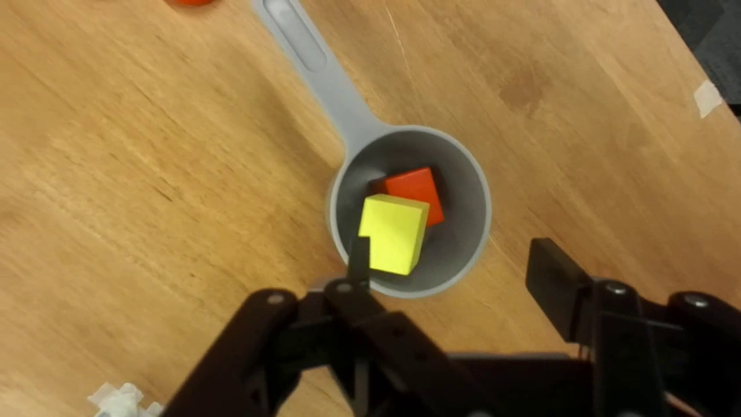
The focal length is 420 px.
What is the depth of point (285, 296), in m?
0.12
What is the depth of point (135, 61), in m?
0.23
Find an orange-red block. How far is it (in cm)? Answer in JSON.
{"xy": [410, 186], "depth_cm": 23.9}
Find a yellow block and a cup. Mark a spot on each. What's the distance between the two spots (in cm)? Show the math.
Yellow block: pixel (395, 215), depth: about 22.0 cm
Cup: pixel (389, 149), depth: about 23.9 cm
Difference in the image plane: about 3.7 cm
Depth difference = 23.9 - 22.0 = 1.9 cm
Distance = sqrt(difference in the image plane^2 + depth difference^2) = sqrt(3.7^2 + 1.9^2) = 4.2 cm
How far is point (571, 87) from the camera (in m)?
0.30
